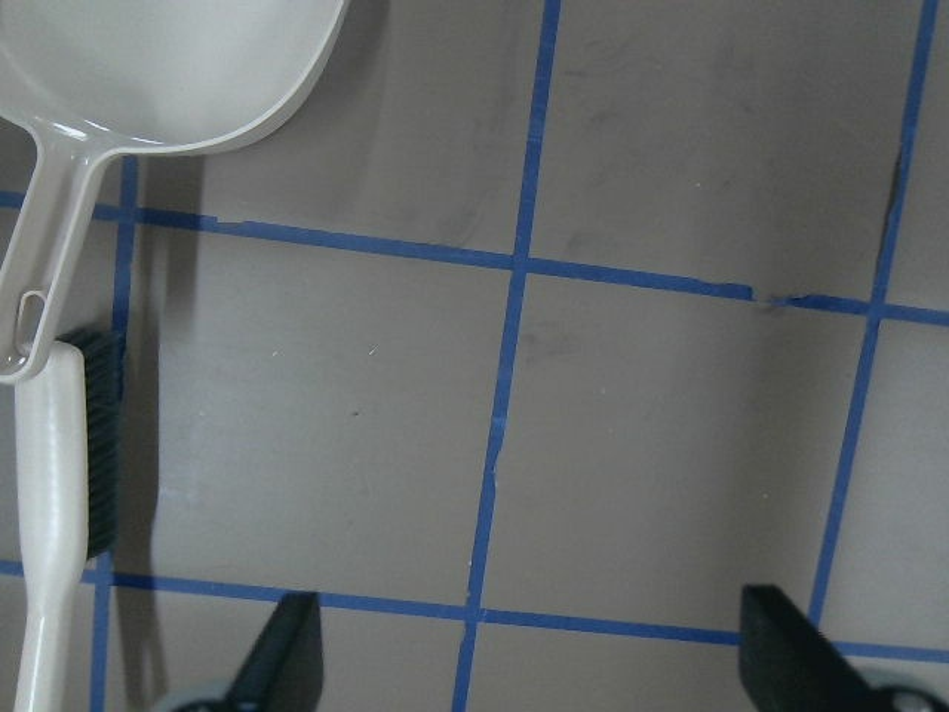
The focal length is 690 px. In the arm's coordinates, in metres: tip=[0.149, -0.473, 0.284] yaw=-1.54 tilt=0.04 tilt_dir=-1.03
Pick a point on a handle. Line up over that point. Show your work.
Handle: at (51, 399)
Spot straight below the gripper: (482, 412)
Error right in the picture: about -0.244 m
Error up in the picture: about 0.021 m
Picture right, in the arm's axes = (cos(yaw), sin(yaw)) = (cos(-1.54), sin(-1.54)) = (0.031, -1.000)
Picture up, in the arm's axes = (-sin(yaw), cos(yaw)) = (1.000, 0.031)
Move = error right * picture right + error up * picture up = -0.244 * (0.031, -1.000) + 0.021 * (1.000, 0.031) = (0.013, 0.245) m
Goal = tip + move = (0.149, -0.473) + (0.013, 0.245) = (0.162, -0.228) m
Distance to move = sqrt(0.013^2 + 0.245^2) = 0.245 m
Lined up before the move (within 0.02 m)? 0.245 >= 0.02, so no
